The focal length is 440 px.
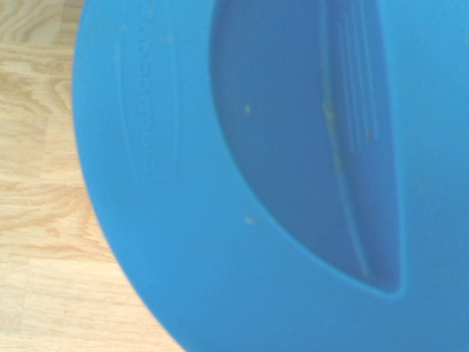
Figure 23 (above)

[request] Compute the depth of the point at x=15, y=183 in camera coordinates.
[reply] 30.9 centimeters.
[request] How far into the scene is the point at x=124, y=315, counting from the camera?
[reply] The point at x=124, y=315 sits about 30.1 centimeters away.
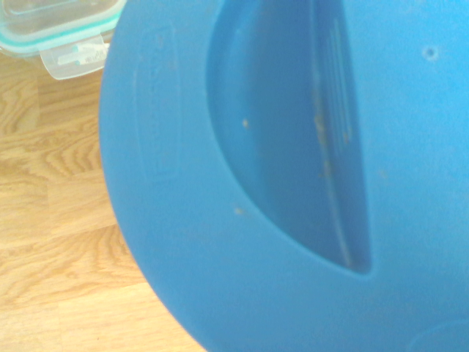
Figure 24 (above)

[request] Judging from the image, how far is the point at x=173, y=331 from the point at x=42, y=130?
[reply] ~20.4 centimeters
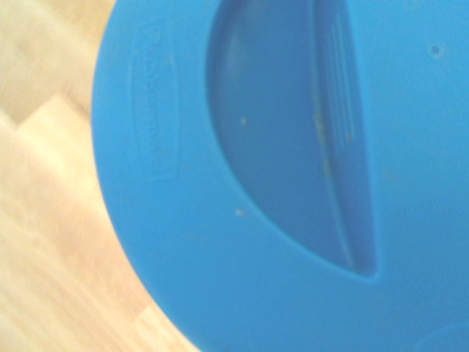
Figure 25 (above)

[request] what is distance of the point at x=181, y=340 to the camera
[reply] 39.3 centimeters.
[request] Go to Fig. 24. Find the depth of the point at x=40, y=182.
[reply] It's about 37.6 centimeters away.
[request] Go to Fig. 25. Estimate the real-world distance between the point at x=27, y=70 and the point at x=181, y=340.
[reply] Roughly 27.9 centimeters in a straight line.
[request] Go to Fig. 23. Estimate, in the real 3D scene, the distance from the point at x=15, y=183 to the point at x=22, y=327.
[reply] That's roughly 9.7 centimeters.
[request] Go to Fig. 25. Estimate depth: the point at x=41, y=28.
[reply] Its depth is about 41.1 centimeters.
